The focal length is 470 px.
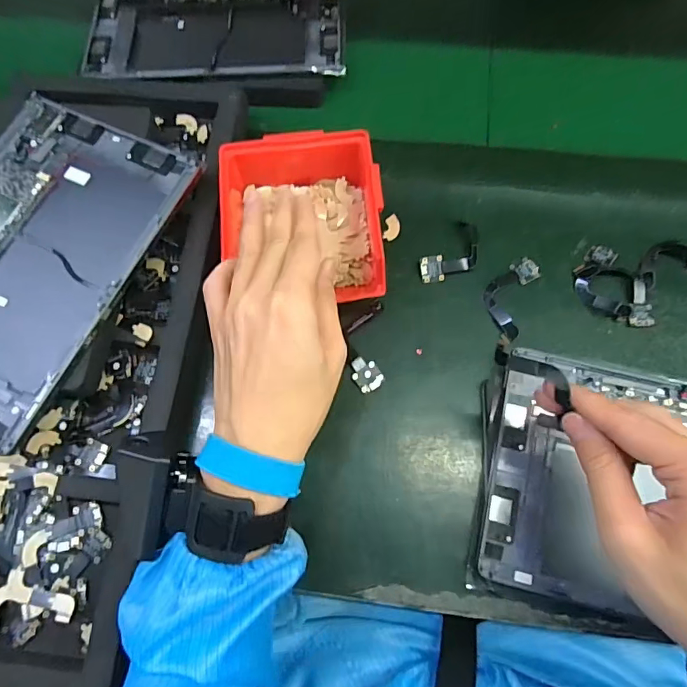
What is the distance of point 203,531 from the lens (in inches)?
10.05

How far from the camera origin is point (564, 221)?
1.355ft

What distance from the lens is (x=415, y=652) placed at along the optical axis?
0.44 metres

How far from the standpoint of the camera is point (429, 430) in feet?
1.21

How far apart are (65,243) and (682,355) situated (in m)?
0.50

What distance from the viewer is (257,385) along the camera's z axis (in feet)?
0.84

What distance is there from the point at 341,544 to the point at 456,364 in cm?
16.3

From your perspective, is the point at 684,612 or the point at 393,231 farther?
the point at 393,231

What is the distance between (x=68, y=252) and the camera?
0.36m

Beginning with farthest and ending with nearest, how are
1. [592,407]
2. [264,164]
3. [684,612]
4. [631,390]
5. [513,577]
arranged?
[264,164]
[631,390]
[513,577]
[592,407]
[684,612]

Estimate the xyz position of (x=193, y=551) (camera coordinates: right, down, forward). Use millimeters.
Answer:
(-82, 113, 258)

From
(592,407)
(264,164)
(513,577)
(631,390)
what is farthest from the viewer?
(264,164)

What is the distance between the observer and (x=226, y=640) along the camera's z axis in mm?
245

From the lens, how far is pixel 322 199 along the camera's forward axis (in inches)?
16.45

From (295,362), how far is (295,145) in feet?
0.69

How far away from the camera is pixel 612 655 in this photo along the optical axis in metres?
0.44

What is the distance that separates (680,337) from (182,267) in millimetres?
407

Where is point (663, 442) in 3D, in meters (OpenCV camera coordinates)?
(0.149, 0.046, 0.221)

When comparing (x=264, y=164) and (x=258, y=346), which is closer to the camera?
(x=258, y=346)

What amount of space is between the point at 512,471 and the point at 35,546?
1.136ft

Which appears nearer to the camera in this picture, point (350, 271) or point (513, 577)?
point (513, 577)

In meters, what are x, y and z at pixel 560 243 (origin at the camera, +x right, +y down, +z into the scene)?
(0.188, -0.086, 0.410)

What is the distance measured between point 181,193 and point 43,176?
0.12 m
